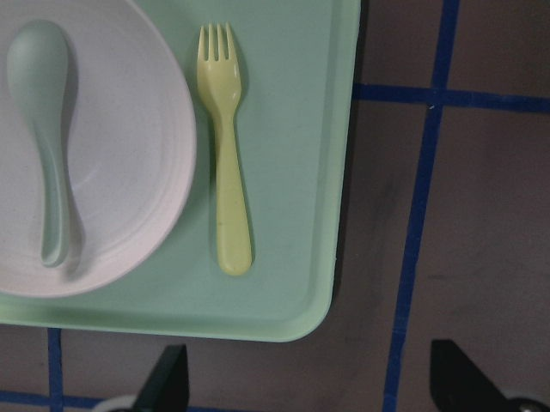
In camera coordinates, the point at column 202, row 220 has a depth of twenty-six centimetres.
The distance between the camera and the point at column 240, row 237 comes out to twenty-six centimetres.
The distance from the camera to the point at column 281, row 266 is twenty-seven centimetres.
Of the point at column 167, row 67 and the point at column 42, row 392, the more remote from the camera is the point at column 42, row 392.
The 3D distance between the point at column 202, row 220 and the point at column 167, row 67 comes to ten centimetres.
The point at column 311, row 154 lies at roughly twenty-five centimetres from the camera.
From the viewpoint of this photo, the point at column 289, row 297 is twenty-seven centimetres away.
